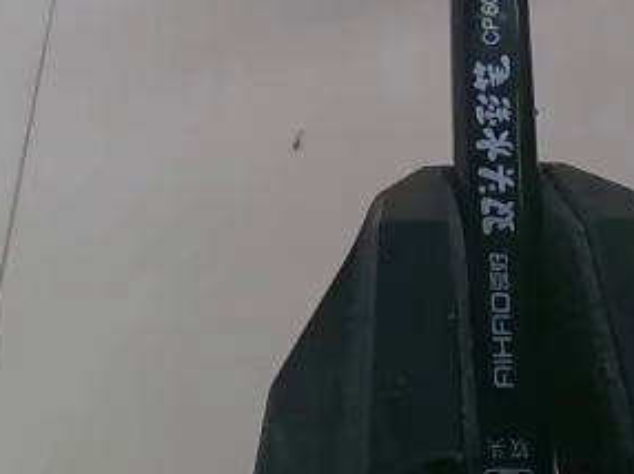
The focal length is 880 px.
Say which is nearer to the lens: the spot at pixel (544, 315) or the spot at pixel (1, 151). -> spot at pixel (544, 315)
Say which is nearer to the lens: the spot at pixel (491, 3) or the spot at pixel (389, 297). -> spot at pixel (389, 297)
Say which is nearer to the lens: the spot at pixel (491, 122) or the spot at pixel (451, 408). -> spot at pixel (451, 408)
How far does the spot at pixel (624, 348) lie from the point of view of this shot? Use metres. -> 0.066
